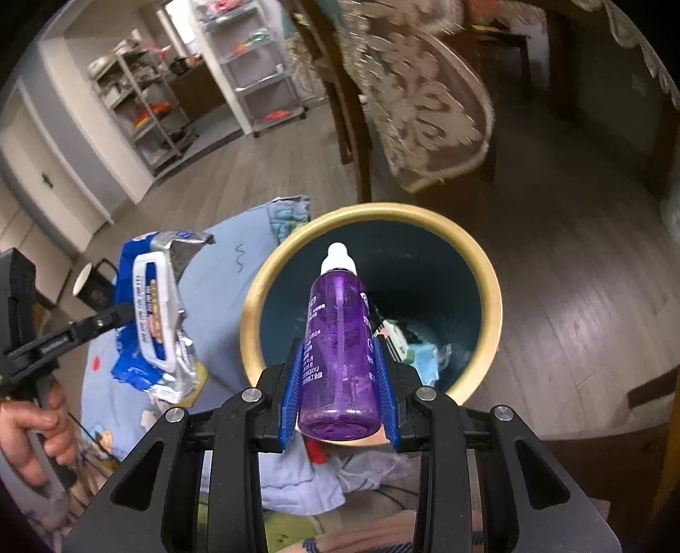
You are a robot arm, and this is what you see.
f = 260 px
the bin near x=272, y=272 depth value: 30.2 cm.
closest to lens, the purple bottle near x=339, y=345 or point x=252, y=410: Point x=252, y=410.
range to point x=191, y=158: 168.4 cm.
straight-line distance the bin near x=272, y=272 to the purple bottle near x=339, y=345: 22.0 cm.
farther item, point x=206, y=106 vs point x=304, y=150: Point x=206, y=106.
